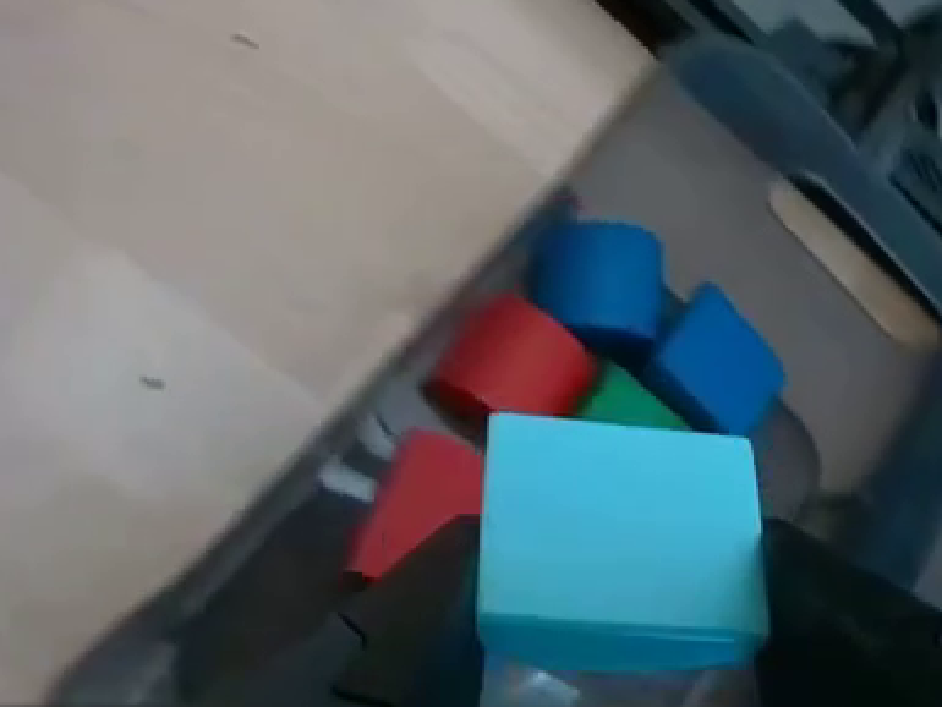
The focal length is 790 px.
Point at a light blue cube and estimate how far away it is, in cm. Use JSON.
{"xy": [622, 588], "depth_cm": 9.2}
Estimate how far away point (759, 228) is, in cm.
26.3
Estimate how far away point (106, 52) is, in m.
0.203
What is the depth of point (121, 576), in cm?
18.7
